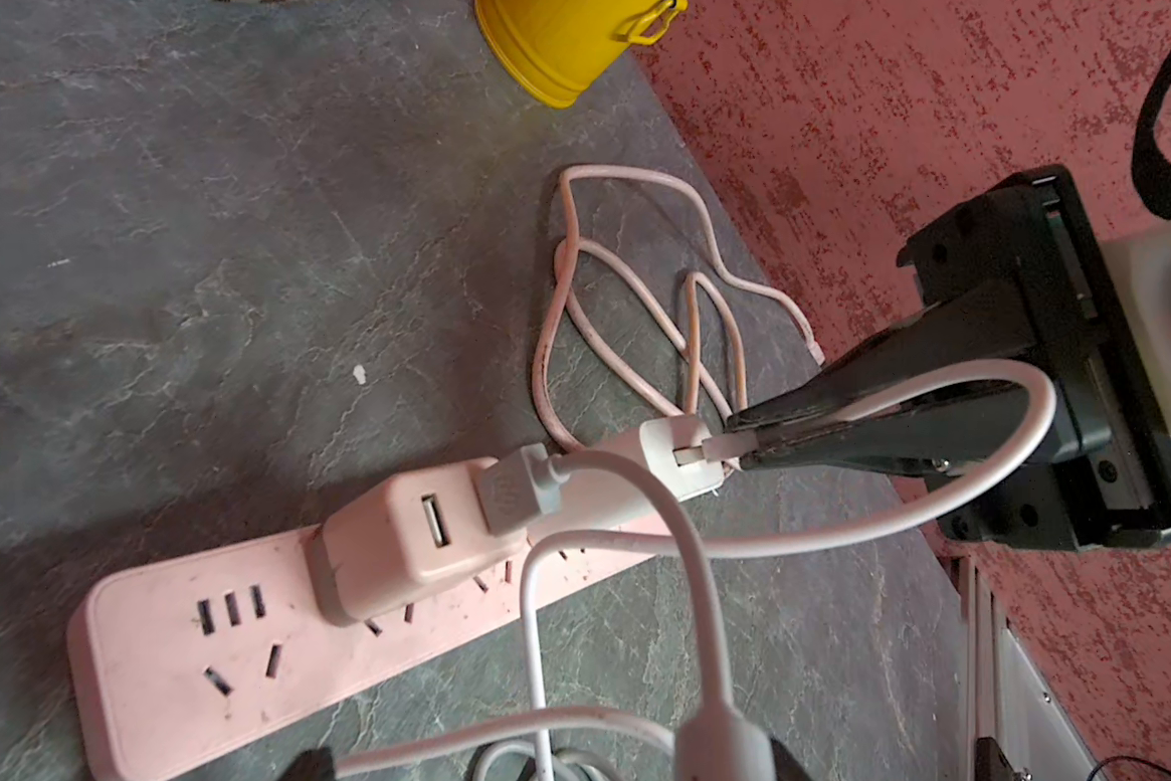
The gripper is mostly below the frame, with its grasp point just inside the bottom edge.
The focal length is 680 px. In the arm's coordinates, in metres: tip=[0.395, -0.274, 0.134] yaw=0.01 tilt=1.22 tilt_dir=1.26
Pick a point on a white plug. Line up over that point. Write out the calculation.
White plug: pixel (408, 541)
Going straight down, the gripper lands at: (539, 775)
Error right in the image ≈ 0.002 m
Error up in the image ≈ 0.051 m
Image right, in the arm's axes = (cos(yaw), sin(yaw)) = (cos(0.01), sin(0.01)) = (1.000, 0.010)
Image up, in the arm's axes = (-sin(yaw), cos(yaw)) = (-0.010, 1.000)
Move = error right × image right + error up × image up = 0.002 × (1.000, 0.010) + 0.051 × (-0.010, 1.000) = (0.001, 0.051) m
Goal = tip + move = (0.395, -0.274) + (0.001, 0.051) = (0.396, -0.223) m
Distance to move = √(0.001² + 0.051²) = 0.051 m
Lined up to begin with (within 0.02 m)? 0.051 ≥ 0.02, so no
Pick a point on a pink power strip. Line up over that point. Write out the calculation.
Pink power strip: pixel (207, 654)
Going straight down, the gripper lands at: (539, 775)
Error right in the image ≈ -0.023 m
Error up in the image ≈ 0.032 m
Image right, in the arm's axes = (cos(yaw), sin(yaw)) = (cos(0.01), sin(0.01)) = (1.000, 0.010)
Image up, in the arm's axes = (-sin(yaw), cos(yaw)) = (-0.010, 1.000)
Move = error right × image right + error up × image up = -0.023 × (1.000, 0.010) + 0.032 × (-0.010, 1.000) = (-0.023, 0.032) m
Goal = tip + move = (0.395, -0.274) + (-0.023, 0.032) = (0.372, -0.242) m
Distance to move = √((-0.023)² + 0.032²) = 0.039 m
Lined up to begin with (within 0.02 m)? 0.039 ≥ 0.02, so no
